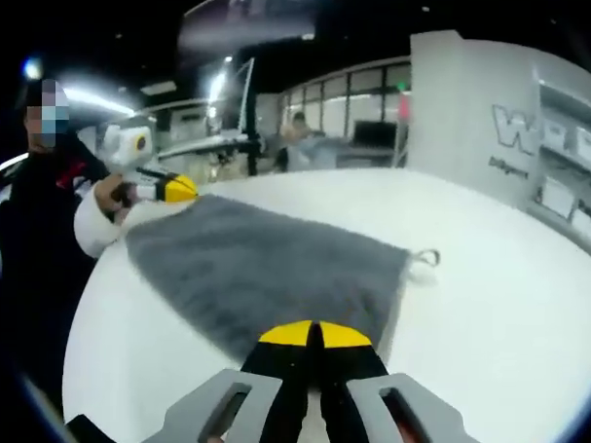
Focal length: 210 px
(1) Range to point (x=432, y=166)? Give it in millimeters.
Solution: 2150
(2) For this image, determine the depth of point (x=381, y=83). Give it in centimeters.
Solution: 306.2
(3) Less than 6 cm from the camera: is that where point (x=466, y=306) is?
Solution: no
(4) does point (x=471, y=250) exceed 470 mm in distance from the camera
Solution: no
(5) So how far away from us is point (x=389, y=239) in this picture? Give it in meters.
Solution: 0.280
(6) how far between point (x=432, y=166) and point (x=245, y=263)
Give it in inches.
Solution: 108.1
